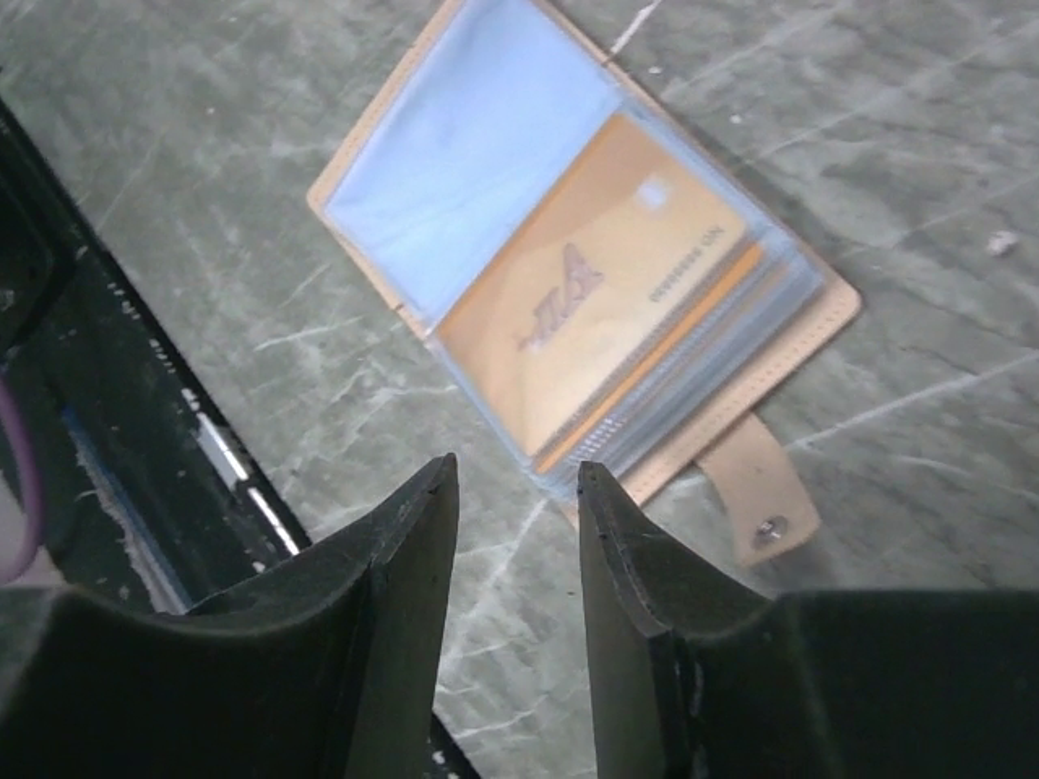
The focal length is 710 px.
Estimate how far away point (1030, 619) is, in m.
0.032
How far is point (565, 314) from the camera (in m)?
0.198
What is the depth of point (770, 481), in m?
0.195
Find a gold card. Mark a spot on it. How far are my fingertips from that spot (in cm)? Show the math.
Where the fingertips would meet: at (514, 475), depth ≈ 14.9 cm
Gold card: at (627, 242), depth ≈ 18.9 cm
Ahead = object depth - fingertip depth = 18.9 - 14.9 = 4.0 cm
Right of the fingertips ≈ 2.9 cm
Down from the fingertips ≈ -5.7 cm
Distance = √(ahead² + right² + down²) = √(4.0² + 2.9² + (-5.7)²) = 7.5 cm
